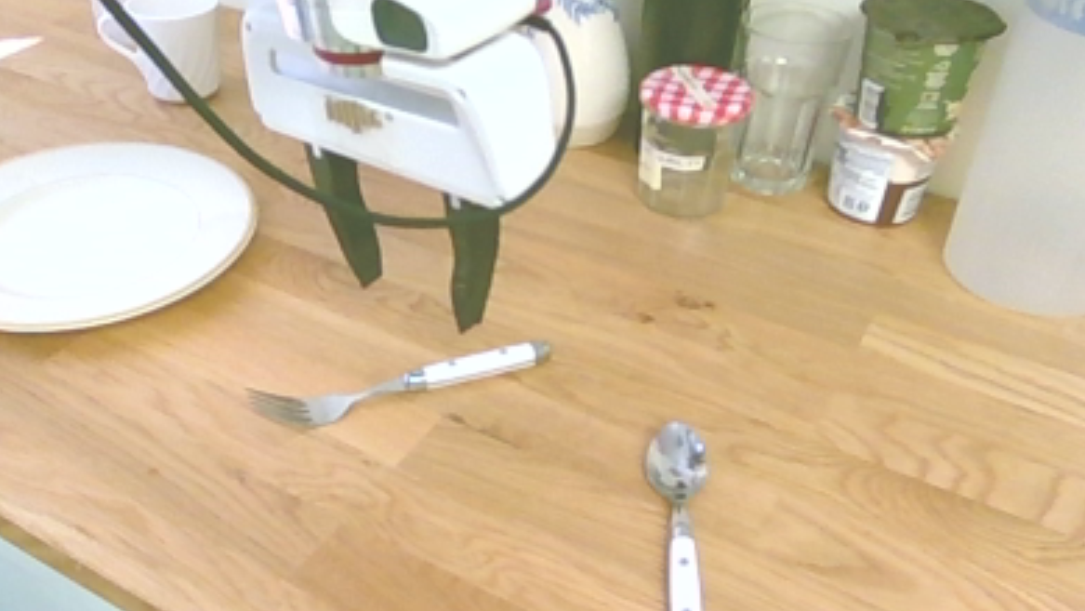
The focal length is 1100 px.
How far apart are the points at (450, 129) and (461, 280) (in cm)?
9.5
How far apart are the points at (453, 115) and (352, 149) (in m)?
0.085
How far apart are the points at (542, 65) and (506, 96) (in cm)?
2.8
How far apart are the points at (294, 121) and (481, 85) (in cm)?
16.0
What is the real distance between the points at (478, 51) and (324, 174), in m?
0.164
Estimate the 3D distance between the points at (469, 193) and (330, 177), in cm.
11.3
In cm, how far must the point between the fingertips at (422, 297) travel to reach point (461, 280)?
6.1
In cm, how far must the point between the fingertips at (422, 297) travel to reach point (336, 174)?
8.6
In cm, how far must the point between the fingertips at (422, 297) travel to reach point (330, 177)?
8.7
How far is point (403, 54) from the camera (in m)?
0.499
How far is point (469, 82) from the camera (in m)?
0.482
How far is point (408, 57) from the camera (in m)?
0.497
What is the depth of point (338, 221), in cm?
64.2
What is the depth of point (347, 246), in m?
0.650
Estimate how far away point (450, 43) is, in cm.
47.0
